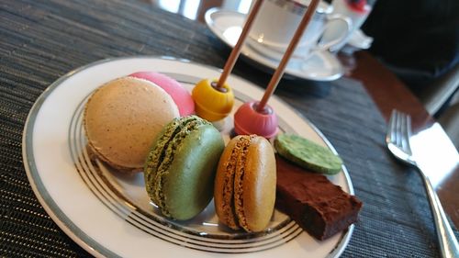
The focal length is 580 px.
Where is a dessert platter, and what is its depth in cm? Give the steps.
Pixel: (144, 199)
Endpoints: (26, 130), (356, 213)
Apparent span = √((356 - 26)² + (213 - 130)²) = 340 px
Actual span ≈ 16.3 cm
Distance = focal length · actual span / apparent span = 580 · 16.3 / 340 = 27.8 cm
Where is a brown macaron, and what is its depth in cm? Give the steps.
Pixel: (246, 184)
Endpoints: (243, 229), (249, 136)
Apparent span = √((249 - 243)² + (229 - 136)²) = 93 px
Actual span ≈ 4.4 cm
Distance = focal length · actual span / apparent span = 580 · 4.4 / 93 = 27.4 cm
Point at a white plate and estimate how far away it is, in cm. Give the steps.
Pixel: (295, 65)
Endpoints: (205, 17), (337, 78)
Apparent span = √((337 - 205)² + (78 - 17)²) = 145 px
Actual span ≈ 12.4 cm
Distance = focal length · actual span / apparent span = 580 · 12.4 / 145 = 49.6 cm
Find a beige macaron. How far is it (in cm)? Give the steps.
Pixel: (127, 120)
Endpoints: (100, 158), (152, 83)
Apparent span = √((152 - 100)² + (158 - 83)²) = 91 px
Actual span ≈ 4.5 cm
Distance = focal length · actual span / apparent span = 580 · 4.5 / 91 = 28.7 cm
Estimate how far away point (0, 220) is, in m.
0.246
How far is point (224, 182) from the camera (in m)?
0.271
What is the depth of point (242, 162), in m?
0.271
